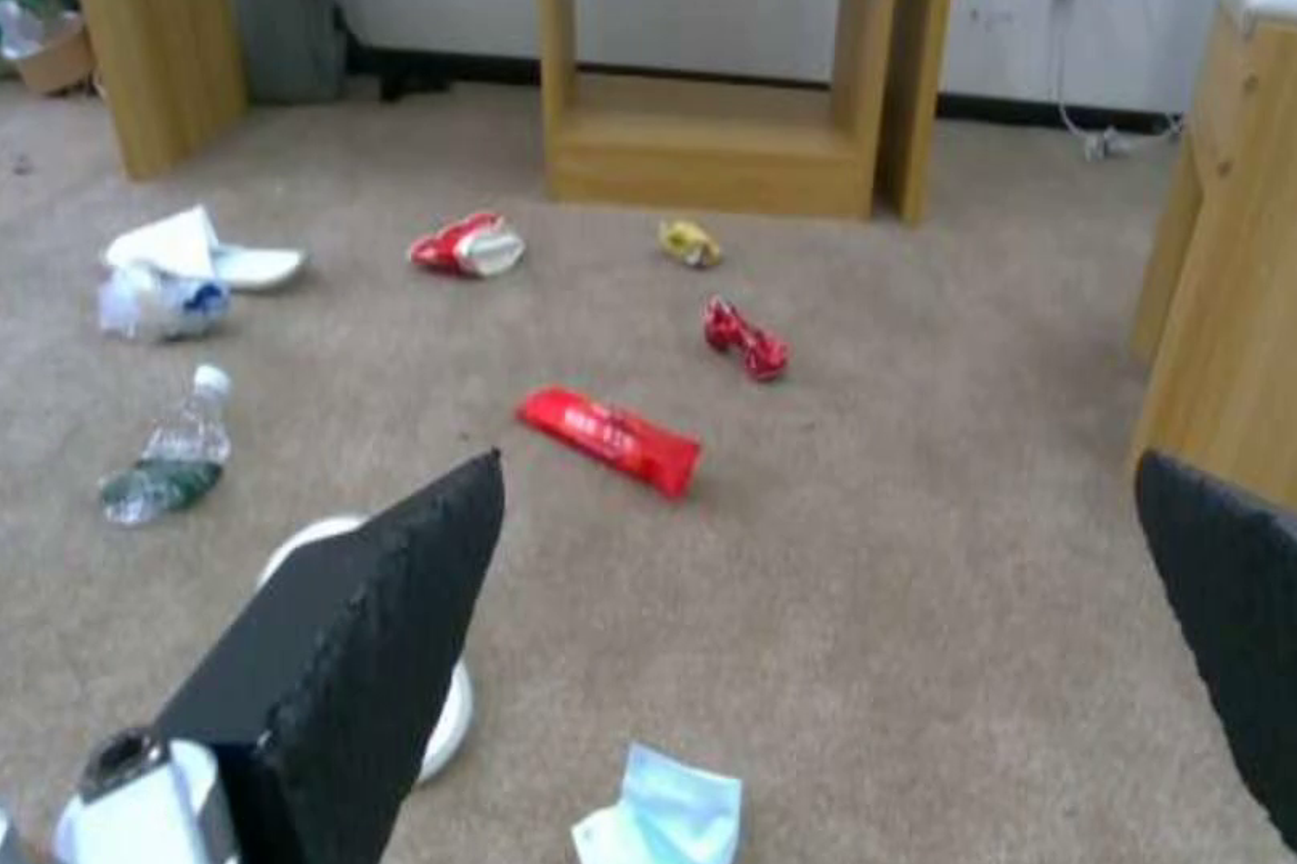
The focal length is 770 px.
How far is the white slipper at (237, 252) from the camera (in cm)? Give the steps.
True span ≈ 24.8 cm
Opposite edges: (129, 231), (302, 265)
Span in pixels = √((302 − 129)² + (265 − 231)²) = 176 px
Distance from the camera = focal length × true span / span in pixels = 770 × 24.8 / 176 = 108.5 cm
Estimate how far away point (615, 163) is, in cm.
135.4
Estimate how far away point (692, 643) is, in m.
0.688
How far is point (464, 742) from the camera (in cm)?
59.6
